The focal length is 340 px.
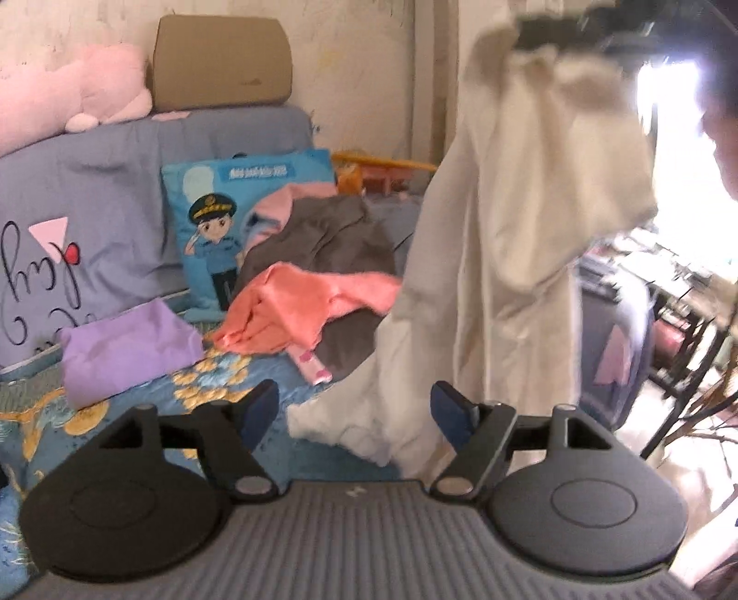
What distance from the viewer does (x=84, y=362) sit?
16.95 inches

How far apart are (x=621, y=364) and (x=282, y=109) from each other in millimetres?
965

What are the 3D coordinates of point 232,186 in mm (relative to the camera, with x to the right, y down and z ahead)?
(-267, -250, 684)

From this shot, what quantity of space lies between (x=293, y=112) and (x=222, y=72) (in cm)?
23.1

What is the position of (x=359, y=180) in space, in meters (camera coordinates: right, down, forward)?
(0.010, -0.328, 0.890)

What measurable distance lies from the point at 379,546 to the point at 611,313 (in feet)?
1.856

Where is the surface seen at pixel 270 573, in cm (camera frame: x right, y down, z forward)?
(-1.3, 4.0, 3.8)

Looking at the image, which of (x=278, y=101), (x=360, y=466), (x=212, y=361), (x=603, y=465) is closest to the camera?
(x=603, y=465)

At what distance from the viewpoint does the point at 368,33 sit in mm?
989

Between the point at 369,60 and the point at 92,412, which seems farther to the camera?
the point at 369,60

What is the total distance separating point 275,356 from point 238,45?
0.813 m

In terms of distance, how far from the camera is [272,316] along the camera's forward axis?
575 millimetres

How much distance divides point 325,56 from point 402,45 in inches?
15.09

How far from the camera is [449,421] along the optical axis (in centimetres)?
11.7

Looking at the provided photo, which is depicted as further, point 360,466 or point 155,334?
point 155,334

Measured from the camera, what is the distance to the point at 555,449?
6.8cm

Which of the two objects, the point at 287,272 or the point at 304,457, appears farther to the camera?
the point at 287,272

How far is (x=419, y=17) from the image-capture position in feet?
3.275

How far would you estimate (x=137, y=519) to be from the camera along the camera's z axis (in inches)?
1.68

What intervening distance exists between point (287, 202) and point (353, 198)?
165mm

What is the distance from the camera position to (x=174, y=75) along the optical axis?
61.4 centimetres

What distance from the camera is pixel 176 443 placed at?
83 millimetres

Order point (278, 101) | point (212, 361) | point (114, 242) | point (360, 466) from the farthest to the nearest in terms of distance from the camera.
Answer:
point (278, 101)
point (114, 242)
point (212, 361)
point (360, 466)
